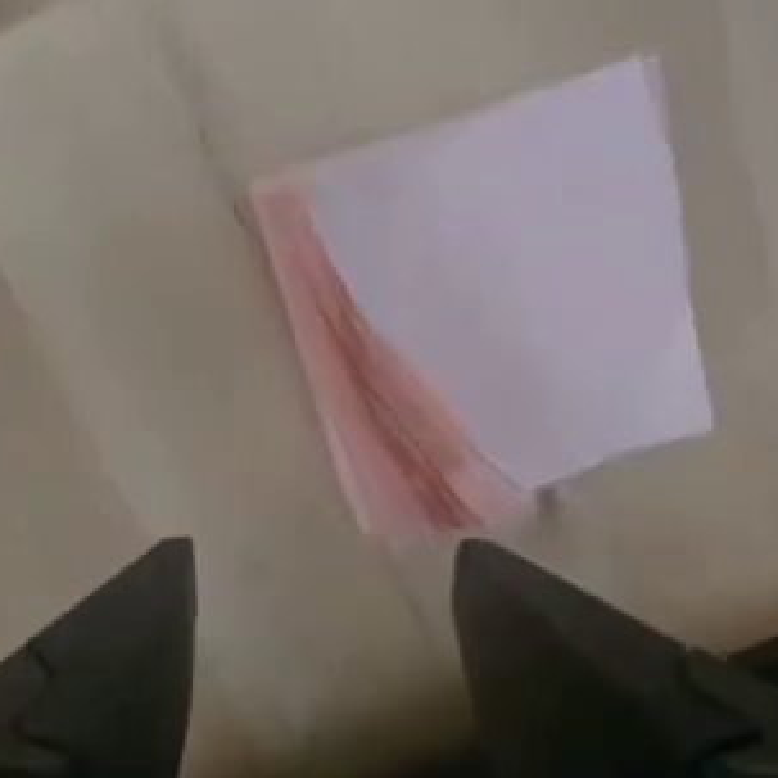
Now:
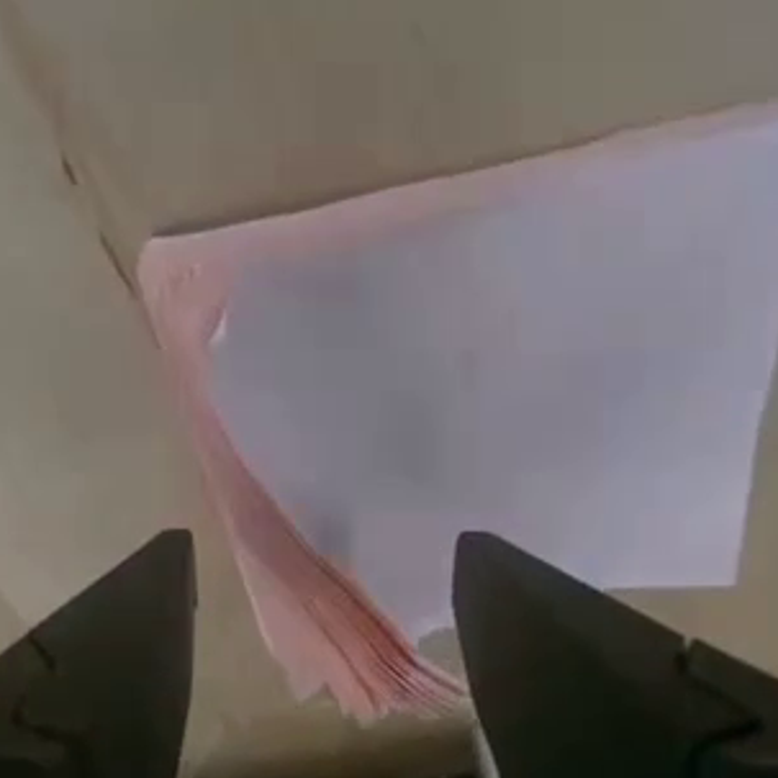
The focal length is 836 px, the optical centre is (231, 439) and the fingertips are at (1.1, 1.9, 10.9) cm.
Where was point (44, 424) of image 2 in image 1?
[180, 336]
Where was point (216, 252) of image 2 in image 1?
[299, 186]
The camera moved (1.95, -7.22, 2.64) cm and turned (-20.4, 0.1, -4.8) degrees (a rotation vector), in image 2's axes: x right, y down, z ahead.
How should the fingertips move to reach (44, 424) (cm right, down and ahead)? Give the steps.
In image 1: (180, 336)
Lens distortion: small
With the camera's turn undone = (180, 336) rotated by (20.4, -0.1, 4.8) degrees = (196, 1)
Parallax in y = 1 − 424 = -423 px
Pixels from centre = 1 − 439 = -438 px
Depth = (focal length × move down − pixels from centre × move ahead) / parallax = (836 × (-7.22) − (-438) × 2.64) / (-423) = (-6035.92 − (-1156.32)) / (-423) = -4879.6 / (-423) = 11.5 cm
Right of the camera = (x − centre x) × depth / focal length = (44 − 231) × 11.5 / 836 = -2.6 cm
Down from the camera = (y − centre y) × depth / focal length = (424 − 439) × 11.5 / 836 = -0.2 cm
From the fingertips = (right, down, depth) − fingertips = (-2.6, -0.2, 11.5) − (1.1, 1.9, 10.9) = (-3.7, -2.1, 0.6) cm
Would closing now pinch that exact spot? maybe
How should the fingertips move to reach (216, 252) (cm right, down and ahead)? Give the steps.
In image 1: (299, 186)
Lens distortion: small
With the camera's turn undone = (299, 186) rotated by (20.4, -0.1, 4.8) degrees = (350, -187)
Parallax in y = -187 − 252 = -439 px
Pixels from centre = -187 − 439 = -626 px
Depth = (focal length × move down − pixels from centre × move ahead) / parallax = (836 × (-7.22) − (-626) × 2.64) / (-439) = (-6035.92 − (-1652.64)) / (-439) = -4383.28 / (-439) = 10.0 cm
Right of the camera = (x − centre x) × depth / focal length = (216 − 231) × 10.0 / 836 = -0.2 cm
Down from the camera = (y − centre y) × depth / focal length = (252 − 439) × 10.0 / 836 = -2.2 cm
From the fingertips = (right, down, depth) − fingertips = (-0.2, -2.2, 10.0) − (1.1, 1.9, 10.9) = (-1.3, -4.1, -0.9) cm
Would closing now pinch that exact spot? no
